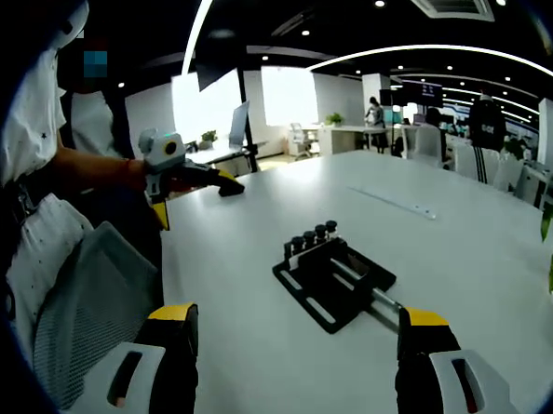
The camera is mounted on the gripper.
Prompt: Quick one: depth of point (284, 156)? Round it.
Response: 5.01 m

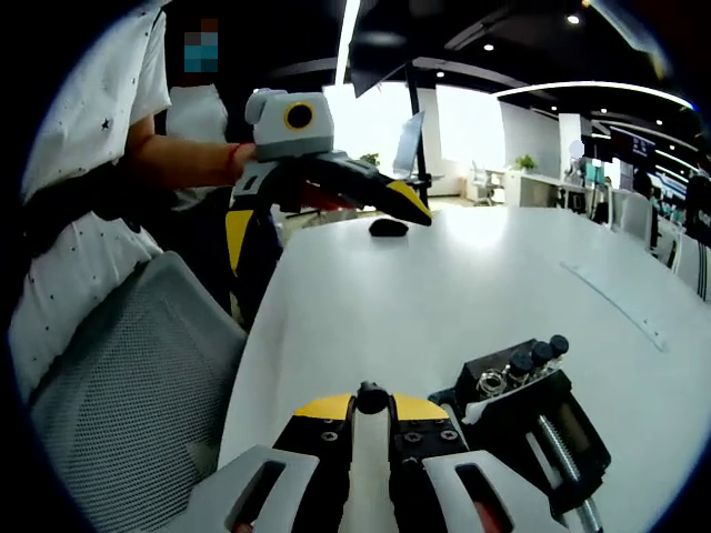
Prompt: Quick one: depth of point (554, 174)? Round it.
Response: 4.14 m

